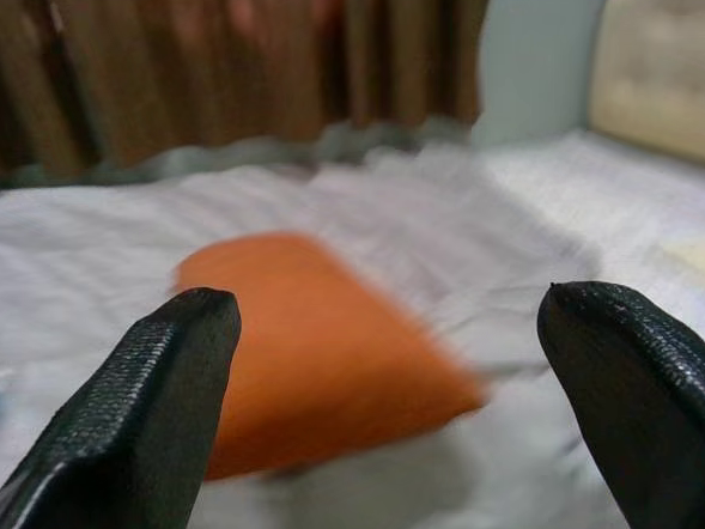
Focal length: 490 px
d(point (x=76, y=223), point (x=473, y=248)) (centimetres) ... 75.0
est. distance point (x=71, y=201) to point (x=685, y=231) (centimetres) ... 119.0
d_depth(point (x=685, y=231), point (x=338, y=430)) (centimetres) ... 49.3
estimated depth of point (x=455, y=266) (centimetres) ... 74.6
point (x=71, y=201) behind point (x=473, y=248) (depth) (centimetres) ... 22.8
viewer distance to point (x=76, y=223) (centimetres) ... 94.3
